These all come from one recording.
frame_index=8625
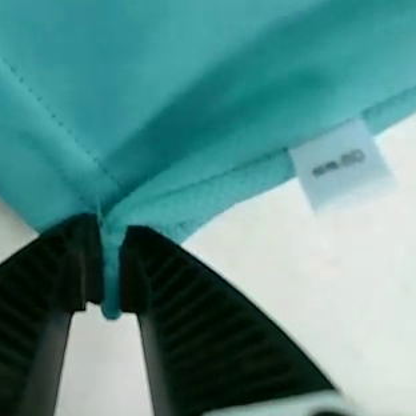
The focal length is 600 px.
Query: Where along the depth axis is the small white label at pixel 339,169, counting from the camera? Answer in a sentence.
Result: The z-distance from the camera to the small white label at pixel 339,169 is 13.5 centimetres.
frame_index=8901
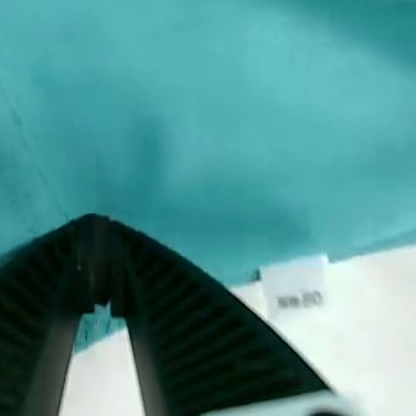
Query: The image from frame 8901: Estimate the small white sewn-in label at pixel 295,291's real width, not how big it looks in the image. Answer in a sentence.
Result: The physical width of the small white sewn-in label at pixel 295,291 comes out to 1.4 centimetres.
